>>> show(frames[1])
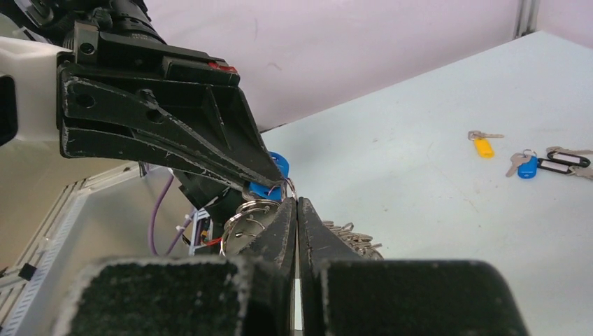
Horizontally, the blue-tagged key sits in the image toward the right.
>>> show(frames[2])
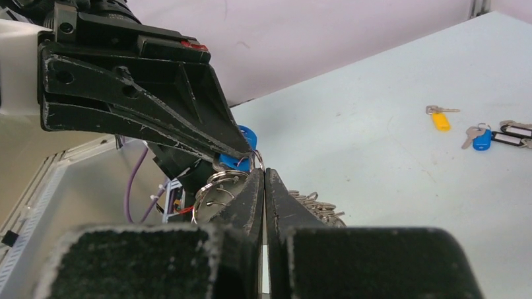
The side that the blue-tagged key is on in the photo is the right.
